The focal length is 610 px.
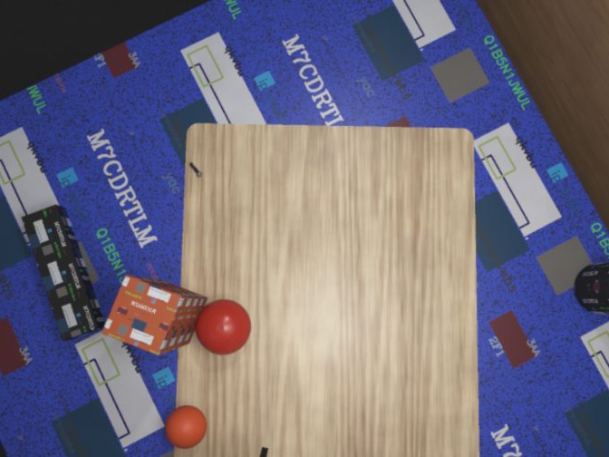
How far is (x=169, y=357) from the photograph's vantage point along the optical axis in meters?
0.878

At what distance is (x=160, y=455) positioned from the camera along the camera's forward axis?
86.2 cm

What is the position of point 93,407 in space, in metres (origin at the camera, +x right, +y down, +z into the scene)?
(-0.297, 0.252, 0.868)

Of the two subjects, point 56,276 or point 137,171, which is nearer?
point 56,276

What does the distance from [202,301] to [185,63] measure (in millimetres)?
361

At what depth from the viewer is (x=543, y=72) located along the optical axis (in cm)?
100.3

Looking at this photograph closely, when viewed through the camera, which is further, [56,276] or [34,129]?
[34,129]

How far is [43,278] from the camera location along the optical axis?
85.2 cm

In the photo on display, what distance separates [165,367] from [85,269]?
7.13 inches

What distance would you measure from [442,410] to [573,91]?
1.722 feet

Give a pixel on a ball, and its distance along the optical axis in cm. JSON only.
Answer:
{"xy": [186, 426], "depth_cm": 81.2}

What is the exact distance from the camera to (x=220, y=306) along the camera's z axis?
2.710 feet

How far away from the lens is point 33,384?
34.31 inches

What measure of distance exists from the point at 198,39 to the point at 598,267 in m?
0.666

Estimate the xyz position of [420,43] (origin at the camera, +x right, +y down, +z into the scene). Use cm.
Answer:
(17.7, -28.1, 93.6)

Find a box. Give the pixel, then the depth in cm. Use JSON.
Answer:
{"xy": [63, 272], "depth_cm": 85.3}

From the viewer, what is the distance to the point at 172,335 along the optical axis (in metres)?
0.725

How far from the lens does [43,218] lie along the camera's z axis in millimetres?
862
